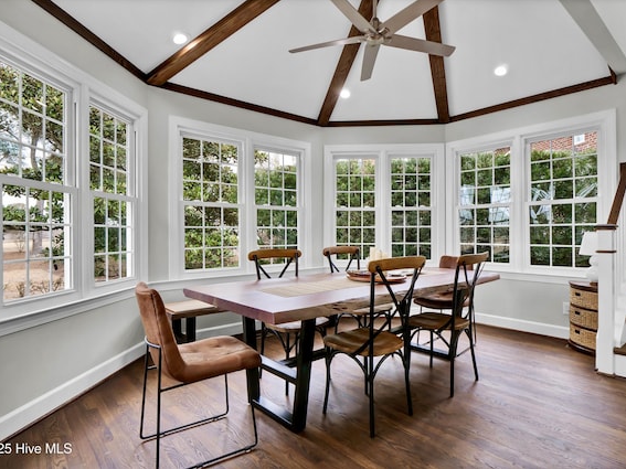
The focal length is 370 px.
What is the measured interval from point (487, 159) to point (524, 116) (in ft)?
2.17

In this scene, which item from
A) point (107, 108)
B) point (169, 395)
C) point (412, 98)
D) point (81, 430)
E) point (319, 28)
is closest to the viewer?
point (81, 430)

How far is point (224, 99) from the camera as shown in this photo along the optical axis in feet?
14.3

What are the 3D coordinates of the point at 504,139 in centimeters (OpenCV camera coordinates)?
(237, -118, 456)

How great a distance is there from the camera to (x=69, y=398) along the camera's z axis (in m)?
2.68

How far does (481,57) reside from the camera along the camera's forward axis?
4.22 meters

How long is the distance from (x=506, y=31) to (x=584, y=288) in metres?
2.73

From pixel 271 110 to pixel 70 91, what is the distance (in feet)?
7.54

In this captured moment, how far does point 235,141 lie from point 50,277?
249 cm

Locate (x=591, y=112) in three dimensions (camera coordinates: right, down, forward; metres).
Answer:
(2.93, -1.29, 3.84)

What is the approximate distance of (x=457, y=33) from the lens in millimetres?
4076

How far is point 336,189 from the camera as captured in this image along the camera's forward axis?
5.28m

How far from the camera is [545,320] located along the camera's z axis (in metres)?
4.18

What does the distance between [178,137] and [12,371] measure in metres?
2.60

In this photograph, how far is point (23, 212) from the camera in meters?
2.51

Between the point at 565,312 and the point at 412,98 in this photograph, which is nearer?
the point at 565,312

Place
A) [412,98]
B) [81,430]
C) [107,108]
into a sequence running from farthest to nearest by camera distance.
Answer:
1. [412,98]
2. [107,108]
3. [81,430]

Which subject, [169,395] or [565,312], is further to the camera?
[565,312]

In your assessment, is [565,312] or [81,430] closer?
[81,430]

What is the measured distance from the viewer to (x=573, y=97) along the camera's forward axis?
3.97 meters

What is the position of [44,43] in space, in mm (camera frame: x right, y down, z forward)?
(-1827, -1304, 2612)

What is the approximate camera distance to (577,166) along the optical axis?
4.07 metres

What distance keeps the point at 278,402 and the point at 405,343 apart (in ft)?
3.24
